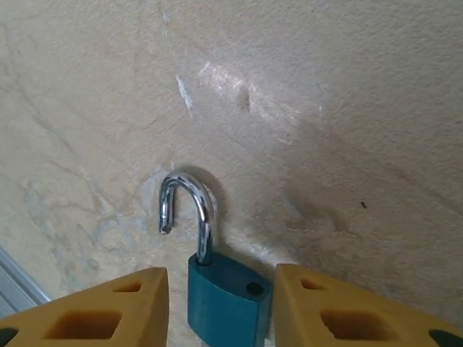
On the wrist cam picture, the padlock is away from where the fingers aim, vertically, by 1.2 cm down.
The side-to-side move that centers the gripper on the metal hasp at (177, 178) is 1.3 cm left.
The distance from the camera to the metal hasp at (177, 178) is 11.4 cm.
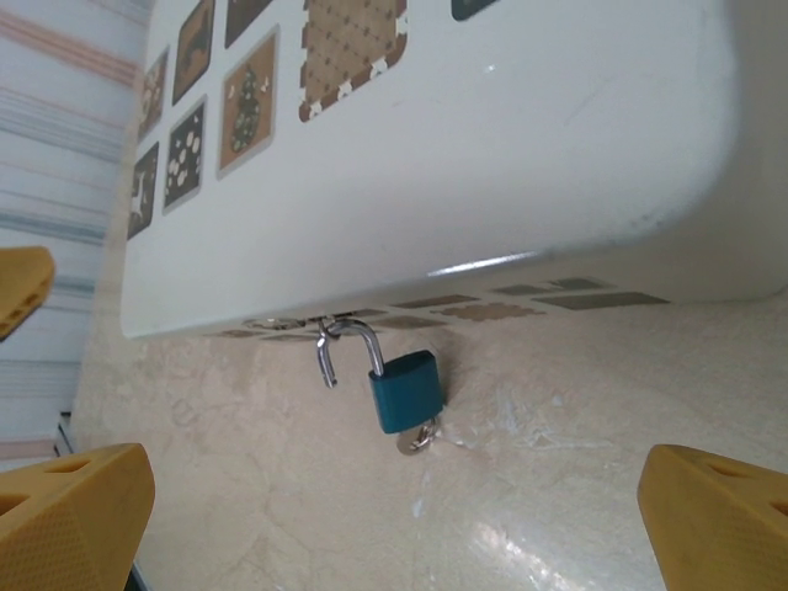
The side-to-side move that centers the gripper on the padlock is 0.4 cm right.
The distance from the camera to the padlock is 17.1 cm.
